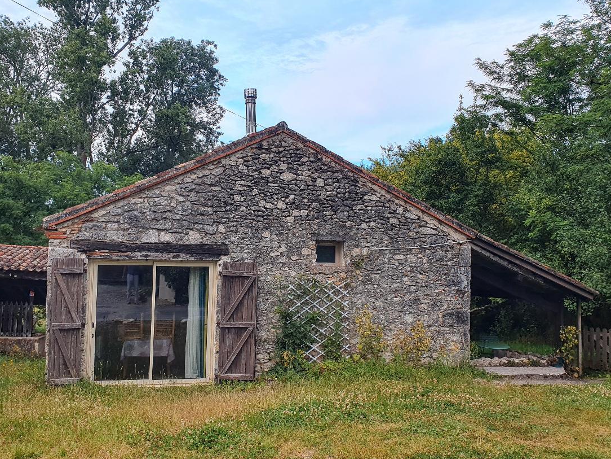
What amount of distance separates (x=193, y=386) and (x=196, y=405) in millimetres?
1475

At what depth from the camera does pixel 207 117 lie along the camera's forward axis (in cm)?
2928

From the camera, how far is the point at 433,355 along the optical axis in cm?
977

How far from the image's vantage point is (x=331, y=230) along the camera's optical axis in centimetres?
953

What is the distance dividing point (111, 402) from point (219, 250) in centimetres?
305

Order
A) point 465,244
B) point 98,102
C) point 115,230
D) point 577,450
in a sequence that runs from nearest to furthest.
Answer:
point 577,450 < point 115,230 < point 465,244 < point 98,102

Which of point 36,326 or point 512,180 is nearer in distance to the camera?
point 36,326

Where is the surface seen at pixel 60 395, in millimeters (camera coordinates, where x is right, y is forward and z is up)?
(-3780, 7447, -2552)

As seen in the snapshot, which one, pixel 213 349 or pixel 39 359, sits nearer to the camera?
pixel 213 349

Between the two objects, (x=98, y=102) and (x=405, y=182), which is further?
(x=98, y=102)

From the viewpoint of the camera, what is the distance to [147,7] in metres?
28.1

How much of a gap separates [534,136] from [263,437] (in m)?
17.9

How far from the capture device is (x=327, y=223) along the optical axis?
31.3 feet

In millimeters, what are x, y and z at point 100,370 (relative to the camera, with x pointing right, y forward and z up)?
(-3540, 8361, -2427)

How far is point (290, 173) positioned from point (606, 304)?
32.1 ft

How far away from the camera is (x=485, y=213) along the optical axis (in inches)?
696

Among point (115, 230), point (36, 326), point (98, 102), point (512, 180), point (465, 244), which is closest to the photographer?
point (115, 230)

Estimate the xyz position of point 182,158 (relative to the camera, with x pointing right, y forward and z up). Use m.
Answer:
(-7.10, 28.33, 4.11)

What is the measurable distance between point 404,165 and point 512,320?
888 cm

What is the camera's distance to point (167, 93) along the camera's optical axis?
1099 inches

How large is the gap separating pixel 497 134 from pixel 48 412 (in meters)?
19.7

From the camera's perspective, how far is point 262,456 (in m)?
5.53

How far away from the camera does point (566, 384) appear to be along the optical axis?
377 inches
